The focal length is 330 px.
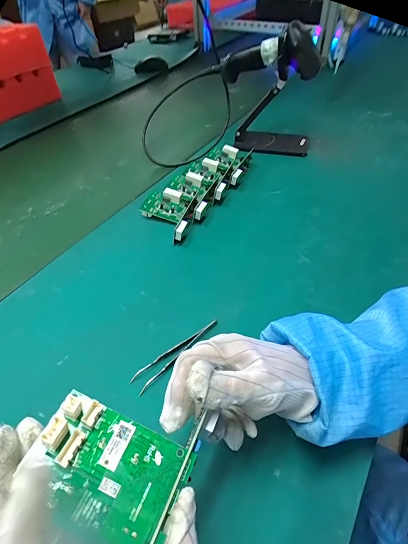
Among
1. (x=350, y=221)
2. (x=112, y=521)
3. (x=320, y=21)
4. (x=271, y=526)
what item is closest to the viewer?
(x=112, y=521)

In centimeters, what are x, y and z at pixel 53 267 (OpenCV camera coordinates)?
(-21.3, -0.7, 47.1)

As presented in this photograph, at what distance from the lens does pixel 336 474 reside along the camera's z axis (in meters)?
0.282

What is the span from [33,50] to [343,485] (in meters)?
1.109

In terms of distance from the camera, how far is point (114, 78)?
1174mm

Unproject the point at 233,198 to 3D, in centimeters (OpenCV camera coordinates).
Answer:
(5.1, -12.8, 57.9)

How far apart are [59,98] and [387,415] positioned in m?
1.086

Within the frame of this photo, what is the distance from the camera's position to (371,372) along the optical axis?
271mm

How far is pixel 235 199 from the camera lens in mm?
577

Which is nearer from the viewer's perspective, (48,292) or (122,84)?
(48,292)

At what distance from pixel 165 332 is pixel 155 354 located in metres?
0.032

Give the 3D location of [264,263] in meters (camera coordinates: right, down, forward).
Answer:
(0.087, -0.011, 0.474)

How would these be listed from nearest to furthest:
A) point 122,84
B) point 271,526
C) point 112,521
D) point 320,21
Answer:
point 112,521 < point 271,526 < point 122,84 < point 320,21

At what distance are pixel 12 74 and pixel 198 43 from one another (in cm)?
74.0

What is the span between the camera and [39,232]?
555mm

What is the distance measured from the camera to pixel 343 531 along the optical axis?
263 mm

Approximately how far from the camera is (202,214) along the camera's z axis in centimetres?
54.2

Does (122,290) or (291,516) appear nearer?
(291,516)

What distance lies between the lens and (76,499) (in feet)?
0.572

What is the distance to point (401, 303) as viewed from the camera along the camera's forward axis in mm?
332

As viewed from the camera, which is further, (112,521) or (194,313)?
(194,313)

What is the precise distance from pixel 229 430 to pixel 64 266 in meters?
0.334

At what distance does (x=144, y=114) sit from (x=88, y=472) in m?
0.964
